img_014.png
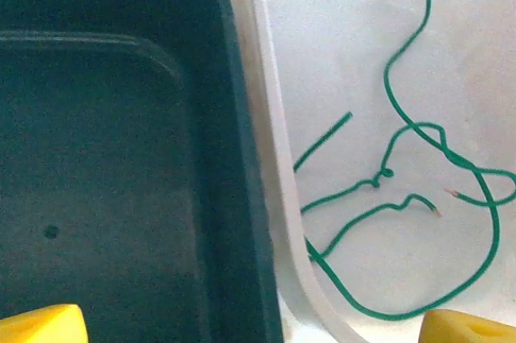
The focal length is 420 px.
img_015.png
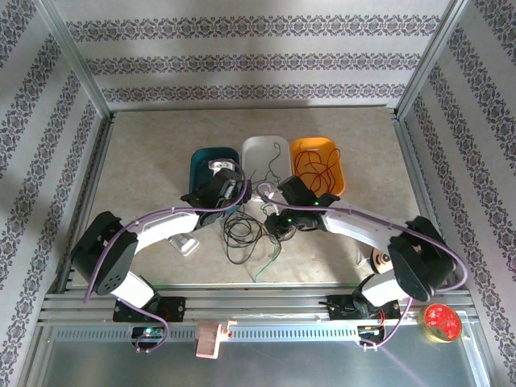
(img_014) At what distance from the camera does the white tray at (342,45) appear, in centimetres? approx. 26.7 cm
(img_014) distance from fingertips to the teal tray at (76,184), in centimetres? approx. 13.7 cm
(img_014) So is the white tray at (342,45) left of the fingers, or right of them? right
